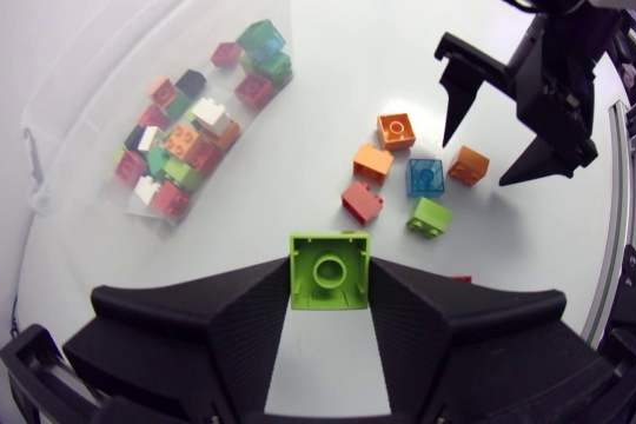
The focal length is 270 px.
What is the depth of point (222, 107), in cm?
22.2
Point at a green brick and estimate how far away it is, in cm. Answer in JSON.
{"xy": [431, 216], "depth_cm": 21.0}
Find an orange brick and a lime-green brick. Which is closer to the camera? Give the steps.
Orange brick: pixel (469, 166), depth ≈ 22.1 cm
Lime-green brick: pixel (330, 254), depth ≈ 10.2 cm
Comparison: 10.2 < 22.1
Answer: lime-green brick
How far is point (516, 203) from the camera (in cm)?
23.7
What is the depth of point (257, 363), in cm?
6.1
